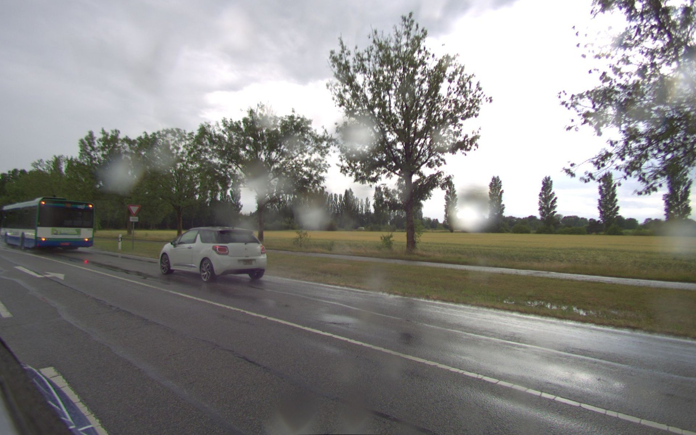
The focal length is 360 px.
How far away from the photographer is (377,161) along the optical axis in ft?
61.1

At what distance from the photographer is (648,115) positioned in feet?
36.4

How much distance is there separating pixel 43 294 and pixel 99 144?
44.9m

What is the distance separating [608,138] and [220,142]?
23172 mm

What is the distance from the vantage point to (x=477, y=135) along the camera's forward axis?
57.4 ft

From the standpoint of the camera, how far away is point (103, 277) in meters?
10.1

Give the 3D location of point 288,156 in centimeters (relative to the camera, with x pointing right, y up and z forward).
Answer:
(-458, 487, 3031)

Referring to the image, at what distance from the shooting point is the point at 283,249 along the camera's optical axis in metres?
9.26

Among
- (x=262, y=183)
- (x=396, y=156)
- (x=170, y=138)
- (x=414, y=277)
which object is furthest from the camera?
(x=170, y=138)

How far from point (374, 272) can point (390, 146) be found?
777cm

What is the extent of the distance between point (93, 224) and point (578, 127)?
22.8 metres

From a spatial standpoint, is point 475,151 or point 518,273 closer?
point 518,273

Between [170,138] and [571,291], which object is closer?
[571,291]

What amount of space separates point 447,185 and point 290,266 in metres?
12.7

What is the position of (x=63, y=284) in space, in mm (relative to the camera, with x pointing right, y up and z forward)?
(-6775, -1614, 8785)

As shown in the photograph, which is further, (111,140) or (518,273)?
(111,140)

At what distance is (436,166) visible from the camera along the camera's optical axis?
2097 cm

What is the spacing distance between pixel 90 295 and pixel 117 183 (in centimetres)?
4178

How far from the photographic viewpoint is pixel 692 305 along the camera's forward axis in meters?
7.50

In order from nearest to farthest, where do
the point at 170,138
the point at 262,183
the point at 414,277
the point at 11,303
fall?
the point at 11,303
the point at 414,277
the point at 262,183
the point at 170,138

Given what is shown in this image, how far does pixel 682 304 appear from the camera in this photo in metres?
7.50

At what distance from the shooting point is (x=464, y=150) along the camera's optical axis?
1926 cm

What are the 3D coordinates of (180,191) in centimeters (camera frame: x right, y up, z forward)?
(-1577, 234, 3514)
